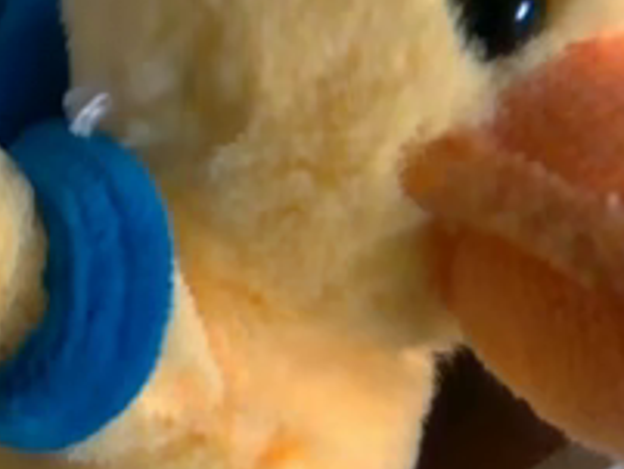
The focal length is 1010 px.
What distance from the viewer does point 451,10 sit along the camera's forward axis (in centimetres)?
8.4

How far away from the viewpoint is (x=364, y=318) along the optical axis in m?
0.087

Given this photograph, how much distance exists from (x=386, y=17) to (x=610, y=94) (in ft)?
0.060

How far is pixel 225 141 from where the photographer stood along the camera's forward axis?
0.083 meters

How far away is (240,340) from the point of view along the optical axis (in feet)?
0.278

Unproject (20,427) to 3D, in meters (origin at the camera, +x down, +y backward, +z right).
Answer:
(0.014, -0.070, -0.021)

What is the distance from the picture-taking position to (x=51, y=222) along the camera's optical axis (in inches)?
2.82

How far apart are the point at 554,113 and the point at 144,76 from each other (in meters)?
0.033

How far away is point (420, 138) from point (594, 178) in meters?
0.013

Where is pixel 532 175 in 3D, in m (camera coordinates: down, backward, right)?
(-0.004, -0.080, 0.016)

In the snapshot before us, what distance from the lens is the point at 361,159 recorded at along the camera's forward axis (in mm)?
83

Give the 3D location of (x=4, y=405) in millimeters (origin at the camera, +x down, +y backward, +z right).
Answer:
(12, -70, -22)

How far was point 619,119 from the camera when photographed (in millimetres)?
81

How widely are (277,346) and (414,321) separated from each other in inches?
0.46

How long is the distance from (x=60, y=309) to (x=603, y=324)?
0.127ft

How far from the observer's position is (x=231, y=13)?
8.1 cm

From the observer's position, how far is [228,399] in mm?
83

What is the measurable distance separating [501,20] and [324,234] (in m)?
0.022
